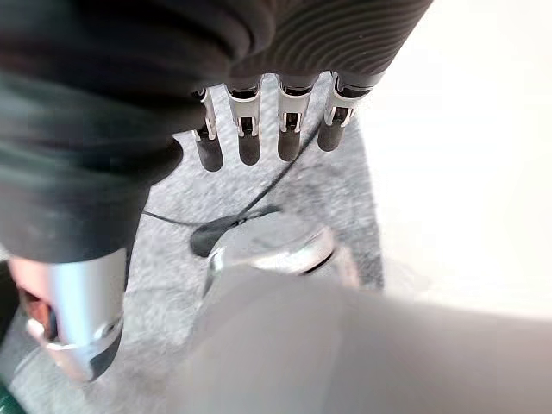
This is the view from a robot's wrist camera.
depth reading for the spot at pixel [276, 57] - 7.7 cm.
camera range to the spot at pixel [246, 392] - 12.7 cm.
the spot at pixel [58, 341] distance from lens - 7.0 cm.
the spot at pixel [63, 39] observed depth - 3.5 cm.
